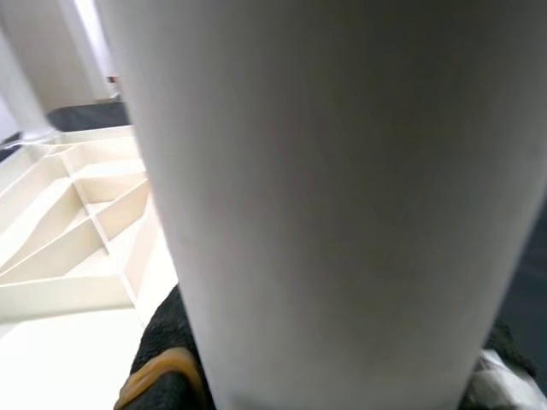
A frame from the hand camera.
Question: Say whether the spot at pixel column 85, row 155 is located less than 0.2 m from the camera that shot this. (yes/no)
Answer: no

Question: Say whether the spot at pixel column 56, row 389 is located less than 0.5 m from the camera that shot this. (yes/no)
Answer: yes

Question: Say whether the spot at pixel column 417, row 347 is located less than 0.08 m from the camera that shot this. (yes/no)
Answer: yes

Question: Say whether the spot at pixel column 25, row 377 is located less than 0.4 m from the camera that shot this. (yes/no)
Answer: yes

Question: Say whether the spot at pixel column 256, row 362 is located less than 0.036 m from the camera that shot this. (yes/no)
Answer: no

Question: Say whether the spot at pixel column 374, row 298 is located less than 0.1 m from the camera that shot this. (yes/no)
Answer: yes

